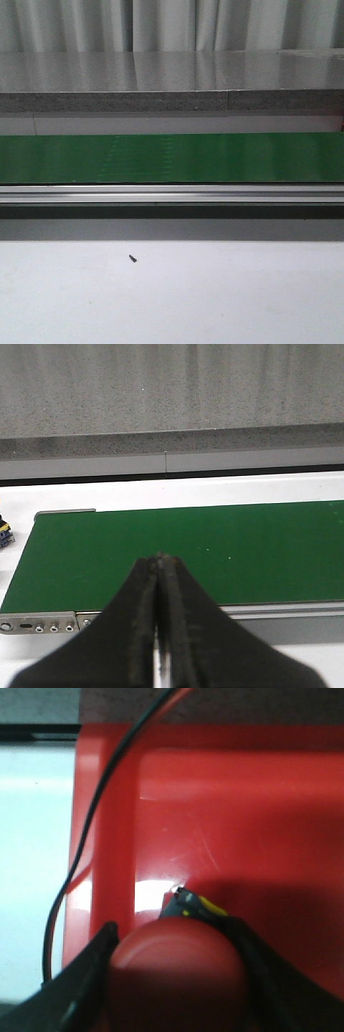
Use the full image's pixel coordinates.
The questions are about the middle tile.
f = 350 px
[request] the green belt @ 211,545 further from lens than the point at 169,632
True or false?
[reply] True
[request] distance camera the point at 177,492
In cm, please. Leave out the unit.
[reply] 59.1
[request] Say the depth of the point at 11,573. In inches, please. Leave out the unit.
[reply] 18.2
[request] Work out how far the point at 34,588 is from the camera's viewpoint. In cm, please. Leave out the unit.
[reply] 35.7
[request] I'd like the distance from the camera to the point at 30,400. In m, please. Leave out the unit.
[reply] 0.669
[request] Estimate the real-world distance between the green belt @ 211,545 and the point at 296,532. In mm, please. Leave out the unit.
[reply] 98
